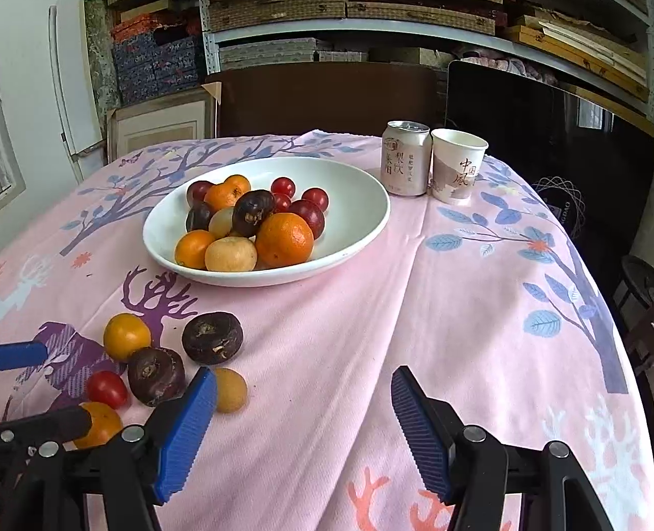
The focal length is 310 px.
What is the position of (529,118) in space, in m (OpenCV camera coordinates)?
(0.685, -0.505, 0.812)

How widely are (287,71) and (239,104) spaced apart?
236mm

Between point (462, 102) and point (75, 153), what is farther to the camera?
point (75, 153)

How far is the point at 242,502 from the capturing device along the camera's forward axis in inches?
4.96

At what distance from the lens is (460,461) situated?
6.4 centimetres

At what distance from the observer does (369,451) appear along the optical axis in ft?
0.492

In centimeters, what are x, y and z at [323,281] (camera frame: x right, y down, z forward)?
(-0.3, 1.3, 26.3)

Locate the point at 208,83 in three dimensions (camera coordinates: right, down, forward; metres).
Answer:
(-0.451, -0.733, 1.035)

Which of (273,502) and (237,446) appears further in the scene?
(237,446)

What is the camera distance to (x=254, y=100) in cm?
108.6

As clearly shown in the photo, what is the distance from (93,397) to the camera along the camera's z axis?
0.151 meters

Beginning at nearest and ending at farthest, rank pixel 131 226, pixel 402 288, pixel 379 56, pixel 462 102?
1. pixel 402 288
2. pixel 131 226
3. pixel 462 102
4. pixel 379 56

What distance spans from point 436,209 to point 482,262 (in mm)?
106

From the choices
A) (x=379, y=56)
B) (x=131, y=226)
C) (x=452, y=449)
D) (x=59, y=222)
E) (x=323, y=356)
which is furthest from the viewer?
(x=379, y=56)

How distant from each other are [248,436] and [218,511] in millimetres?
50

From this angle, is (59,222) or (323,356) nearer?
(323,356)

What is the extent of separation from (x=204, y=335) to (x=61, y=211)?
47.6 centimetres

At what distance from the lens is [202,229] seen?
28.2 centimetres

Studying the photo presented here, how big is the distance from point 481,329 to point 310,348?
0.127 meters

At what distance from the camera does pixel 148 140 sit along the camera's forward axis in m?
1.165

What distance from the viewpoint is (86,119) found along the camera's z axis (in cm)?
107.3

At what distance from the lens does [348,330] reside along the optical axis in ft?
0.730

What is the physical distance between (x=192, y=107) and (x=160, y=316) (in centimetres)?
117.2
